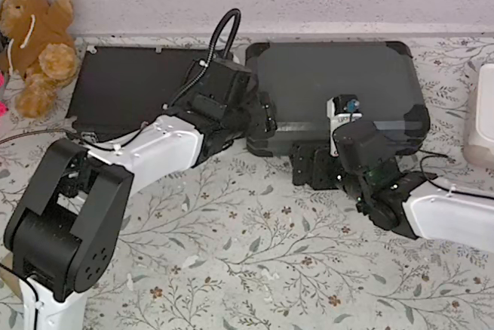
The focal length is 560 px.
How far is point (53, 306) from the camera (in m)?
0.558
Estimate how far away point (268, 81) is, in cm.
105.1
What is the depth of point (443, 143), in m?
1.064
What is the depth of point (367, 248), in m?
0.931
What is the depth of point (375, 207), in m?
0.709
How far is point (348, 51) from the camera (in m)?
1.078
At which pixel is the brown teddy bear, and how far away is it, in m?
(37, 46), 1.120 m
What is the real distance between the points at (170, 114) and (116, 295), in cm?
34.8
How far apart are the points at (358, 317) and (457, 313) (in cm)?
15.3
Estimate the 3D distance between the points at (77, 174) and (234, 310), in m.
0.411
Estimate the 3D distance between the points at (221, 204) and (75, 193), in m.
0.433
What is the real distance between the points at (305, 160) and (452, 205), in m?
0.285
